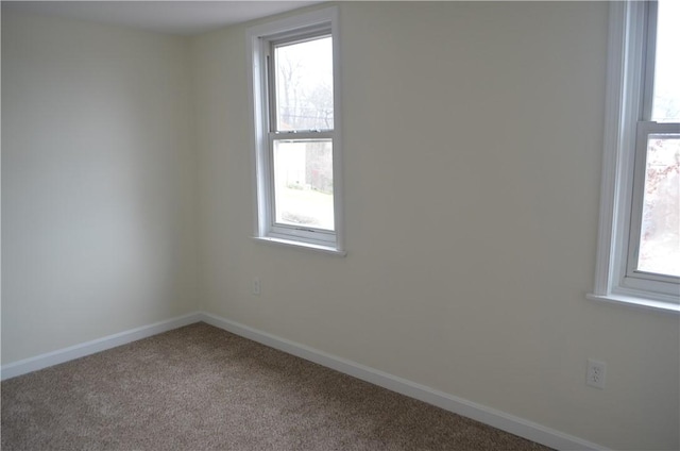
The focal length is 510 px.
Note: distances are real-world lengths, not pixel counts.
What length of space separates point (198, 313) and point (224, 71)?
192cm

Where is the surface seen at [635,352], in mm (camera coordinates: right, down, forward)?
(1208, 518, 2066)

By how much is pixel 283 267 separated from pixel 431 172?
1.35 metres

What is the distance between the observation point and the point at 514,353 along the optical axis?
2422 millimetres

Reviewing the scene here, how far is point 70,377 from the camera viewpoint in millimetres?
3166

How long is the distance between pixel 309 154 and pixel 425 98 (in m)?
0.98

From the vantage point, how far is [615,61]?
1981 mm

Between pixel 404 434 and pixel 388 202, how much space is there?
1196mm

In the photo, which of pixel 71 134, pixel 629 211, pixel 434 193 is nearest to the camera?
pixel 629 211

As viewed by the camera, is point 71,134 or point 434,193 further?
point 71,134

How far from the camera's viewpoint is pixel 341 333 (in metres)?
3.16

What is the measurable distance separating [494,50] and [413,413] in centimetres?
185

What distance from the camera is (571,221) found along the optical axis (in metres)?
2.18

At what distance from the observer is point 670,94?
1.95 meters

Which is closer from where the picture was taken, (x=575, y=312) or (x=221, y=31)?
(x=575, y=312)

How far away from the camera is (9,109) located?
305cm

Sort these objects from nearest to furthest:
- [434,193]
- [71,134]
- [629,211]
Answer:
[629,211] < [434,193] < [71,134]

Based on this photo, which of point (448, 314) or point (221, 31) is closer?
point (448, 314)

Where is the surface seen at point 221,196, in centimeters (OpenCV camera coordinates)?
(-90, -22, 386)

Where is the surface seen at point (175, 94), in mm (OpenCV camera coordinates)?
(-1251, -1000, 3857)

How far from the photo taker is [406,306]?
2.80 meters

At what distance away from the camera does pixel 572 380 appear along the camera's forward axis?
2.26 m

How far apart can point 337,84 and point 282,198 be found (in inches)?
39.2
